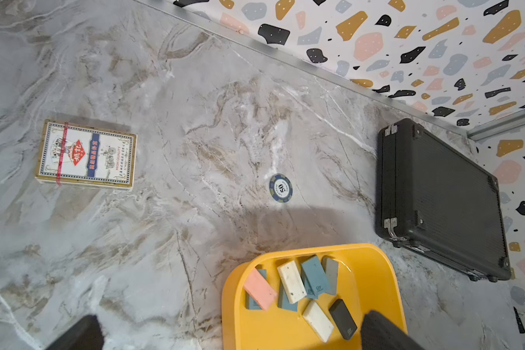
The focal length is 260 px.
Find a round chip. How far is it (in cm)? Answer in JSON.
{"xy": [281, 188], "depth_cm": 38.5}
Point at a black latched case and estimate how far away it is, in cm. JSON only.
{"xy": [439, 216], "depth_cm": 43.4}
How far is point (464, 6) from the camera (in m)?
0.398
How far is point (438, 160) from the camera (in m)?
0.471
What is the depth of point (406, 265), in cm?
46.6
